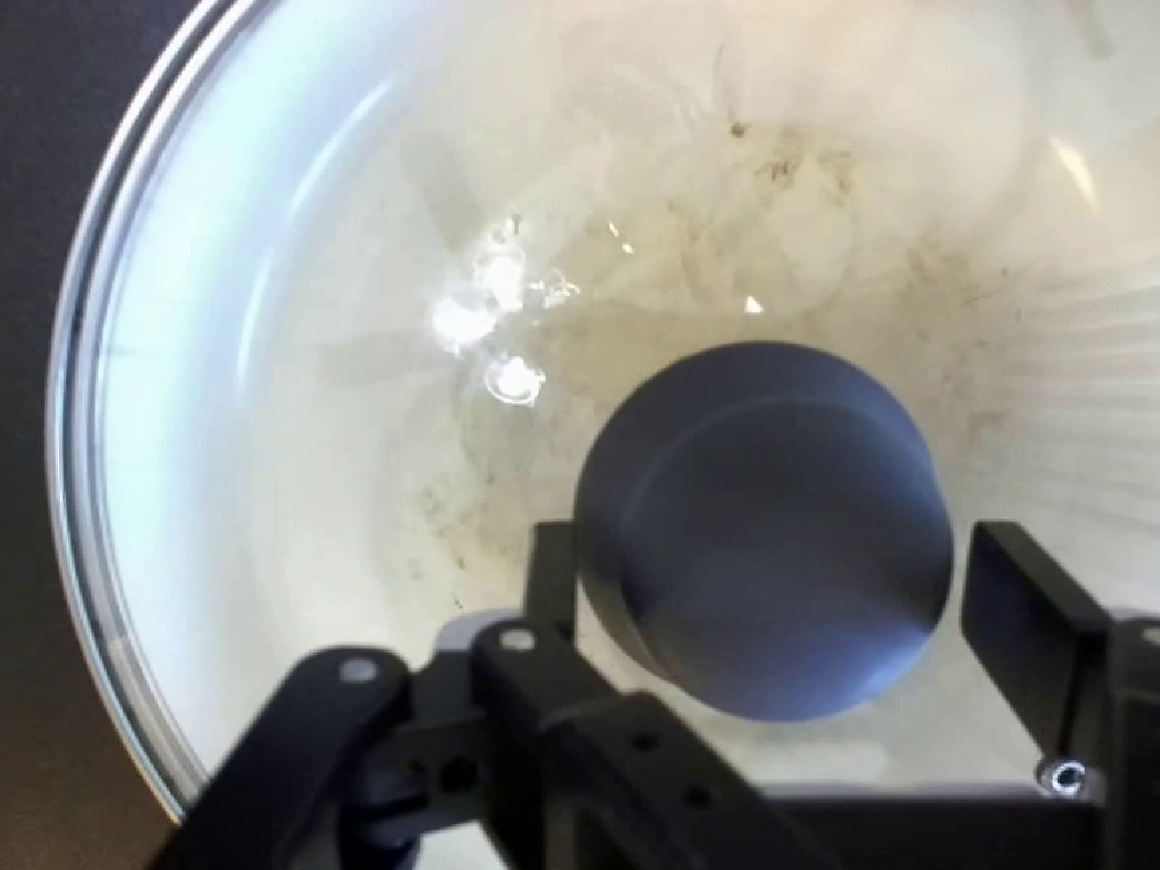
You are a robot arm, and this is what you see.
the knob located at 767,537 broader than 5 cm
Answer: Yes.
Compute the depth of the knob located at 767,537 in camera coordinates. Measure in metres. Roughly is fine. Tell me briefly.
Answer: Relative to the camera, the knob located at 767,537 sits at a depth of 0.16 m.
